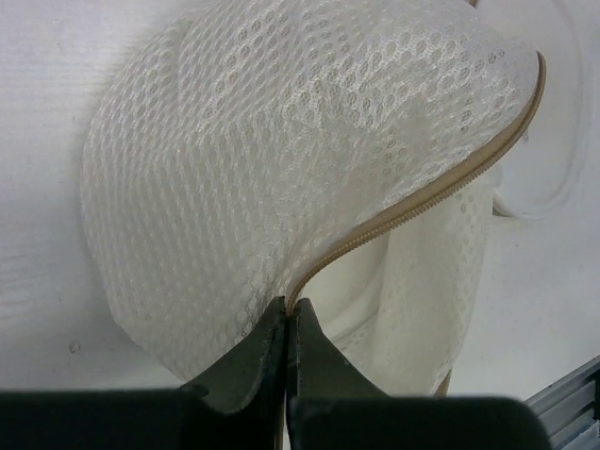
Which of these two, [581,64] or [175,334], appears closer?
[175,334]

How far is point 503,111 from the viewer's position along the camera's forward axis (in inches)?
5.44

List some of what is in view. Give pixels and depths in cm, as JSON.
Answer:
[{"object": "soft laundry bag", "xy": [240, 156], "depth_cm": 15.1}]

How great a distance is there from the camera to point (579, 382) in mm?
356

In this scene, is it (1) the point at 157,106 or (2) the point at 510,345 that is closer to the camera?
(1) the point at 157,106

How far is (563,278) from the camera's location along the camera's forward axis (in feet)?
1.060

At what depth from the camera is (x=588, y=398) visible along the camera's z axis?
1.210 feet

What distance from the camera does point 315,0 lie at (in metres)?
0.153

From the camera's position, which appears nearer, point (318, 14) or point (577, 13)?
point (318, 14)

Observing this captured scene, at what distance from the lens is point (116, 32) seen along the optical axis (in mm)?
156

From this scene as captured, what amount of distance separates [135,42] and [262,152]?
0.065 m

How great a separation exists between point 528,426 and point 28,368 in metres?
0.175

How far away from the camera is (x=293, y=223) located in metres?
0.149

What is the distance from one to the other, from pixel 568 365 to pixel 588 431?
0.285ft

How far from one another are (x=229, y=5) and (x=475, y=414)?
0.167m

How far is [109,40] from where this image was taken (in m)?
0.155

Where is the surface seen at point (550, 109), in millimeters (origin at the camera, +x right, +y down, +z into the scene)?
(178, -82, 285)

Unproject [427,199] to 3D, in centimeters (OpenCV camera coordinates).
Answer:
(4.3, -0.9, 13.7)
